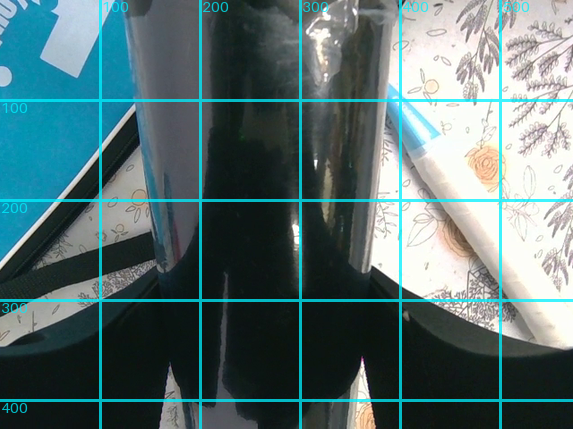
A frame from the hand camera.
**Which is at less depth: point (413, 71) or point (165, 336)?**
Point (165, 336).

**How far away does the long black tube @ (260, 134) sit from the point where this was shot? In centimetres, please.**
7.8cm.

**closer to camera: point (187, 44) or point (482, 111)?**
Point (187, 44).

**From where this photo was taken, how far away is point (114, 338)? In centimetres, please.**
8.1cm.

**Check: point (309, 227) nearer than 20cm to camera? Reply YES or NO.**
YES.

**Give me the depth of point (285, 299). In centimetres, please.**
9.1cm.

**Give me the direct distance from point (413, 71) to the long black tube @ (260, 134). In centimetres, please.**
21.2cm.

